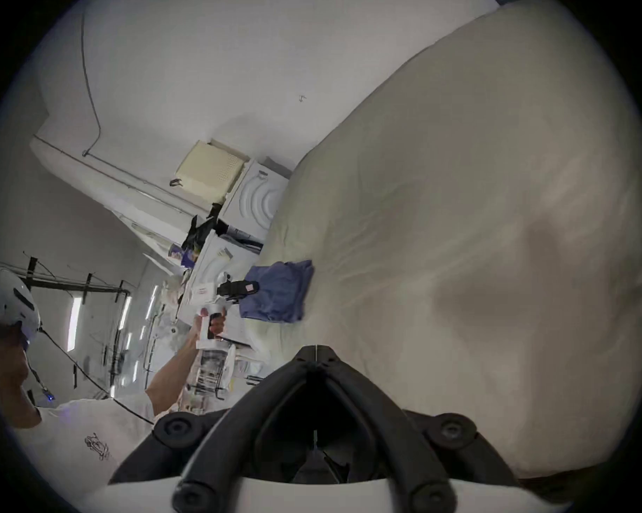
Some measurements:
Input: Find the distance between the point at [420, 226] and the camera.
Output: 24.5 centimeters.
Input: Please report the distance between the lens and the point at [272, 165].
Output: That's 153.8 centimeters.
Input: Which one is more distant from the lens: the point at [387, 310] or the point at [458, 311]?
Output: The point at [387, 310] is further.
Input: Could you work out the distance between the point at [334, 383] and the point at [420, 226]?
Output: roughly 23.4 centimeters
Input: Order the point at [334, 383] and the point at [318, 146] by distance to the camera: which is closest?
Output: The point at [334, 383] is in front.
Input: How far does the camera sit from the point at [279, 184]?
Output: About 142.2 centimeters.
